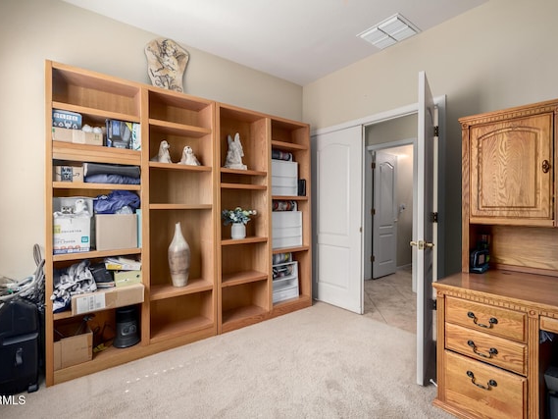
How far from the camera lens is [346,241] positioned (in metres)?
3.36

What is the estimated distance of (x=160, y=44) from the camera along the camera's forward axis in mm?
2650

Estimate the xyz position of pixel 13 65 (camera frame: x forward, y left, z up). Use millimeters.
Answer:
(2006, 1938, 1049)

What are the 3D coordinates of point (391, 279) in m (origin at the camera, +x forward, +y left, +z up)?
(4.92, -1.92, -1.19)

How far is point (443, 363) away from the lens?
1.75 meters

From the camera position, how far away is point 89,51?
2.31m

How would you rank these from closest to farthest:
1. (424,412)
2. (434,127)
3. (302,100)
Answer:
(424,412)
(434,127)
(302,100)

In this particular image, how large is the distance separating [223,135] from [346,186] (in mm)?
1524

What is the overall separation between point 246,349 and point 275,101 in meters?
2.84

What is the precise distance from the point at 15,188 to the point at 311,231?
2.84 metres

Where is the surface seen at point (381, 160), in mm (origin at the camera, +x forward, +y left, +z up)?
(5080, -1810, 863)

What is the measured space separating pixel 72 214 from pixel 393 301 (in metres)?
3.65

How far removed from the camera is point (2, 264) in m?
1.98

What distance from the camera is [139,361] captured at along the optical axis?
2219mm

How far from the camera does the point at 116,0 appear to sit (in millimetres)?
2191

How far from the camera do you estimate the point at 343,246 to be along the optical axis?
3401 mm

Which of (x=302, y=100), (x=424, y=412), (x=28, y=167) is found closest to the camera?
(x=424, y=412)

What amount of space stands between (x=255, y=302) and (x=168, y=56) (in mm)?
2740

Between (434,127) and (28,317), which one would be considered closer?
(28,317)

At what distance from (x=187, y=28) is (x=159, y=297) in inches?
94.5

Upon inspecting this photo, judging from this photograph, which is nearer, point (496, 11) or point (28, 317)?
point (28, 317)

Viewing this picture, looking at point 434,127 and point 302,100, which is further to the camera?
point 302,100

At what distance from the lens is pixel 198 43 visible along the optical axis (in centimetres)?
283
